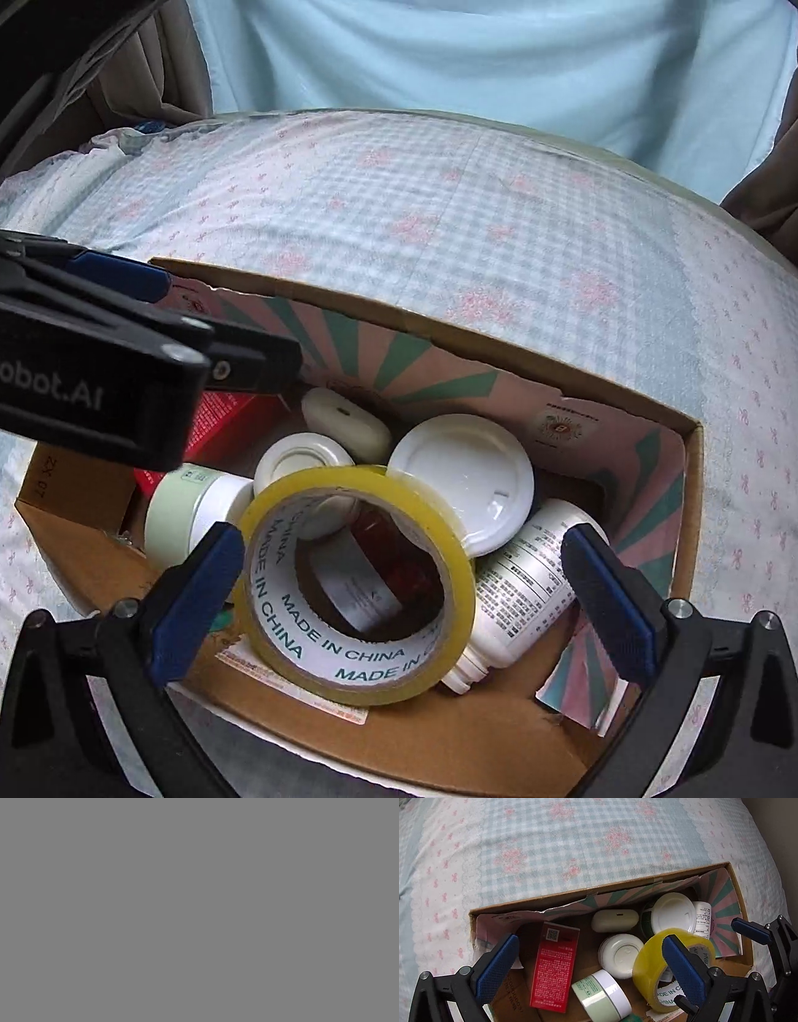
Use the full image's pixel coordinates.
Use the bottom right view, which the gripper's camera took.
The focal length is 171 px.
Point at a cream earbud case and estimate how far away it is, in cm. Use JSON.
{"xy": [615, 920], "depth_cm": 19.6}
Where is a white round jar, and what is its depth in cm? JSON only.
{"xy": [620, 955], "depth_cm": 17.5}
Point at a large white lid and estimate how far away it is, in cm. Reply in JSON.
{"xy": [672, 913], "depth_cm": 18.9}
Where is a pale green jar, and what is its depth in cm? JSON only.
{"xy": [605, 999], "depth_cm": 14.0}
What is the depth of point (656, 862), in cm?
26.3
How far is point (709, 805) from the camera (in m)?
0.35
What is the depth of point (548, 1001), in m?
0.15
